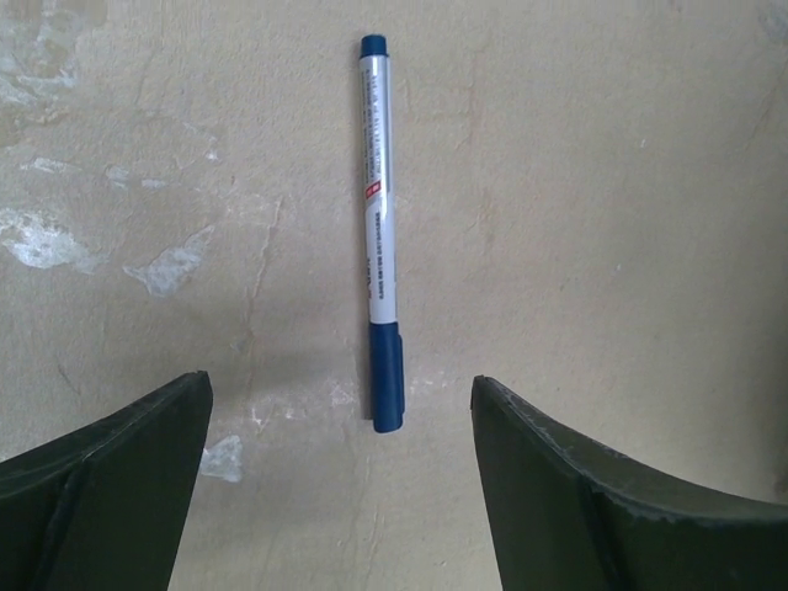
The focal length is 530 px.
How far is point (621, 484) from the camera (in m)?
0.076
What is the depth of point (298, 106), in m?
0.182
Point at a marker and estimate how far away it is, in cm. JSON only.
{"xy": [374, 62], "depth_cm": 18.3}
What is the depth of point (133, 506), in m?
0.099
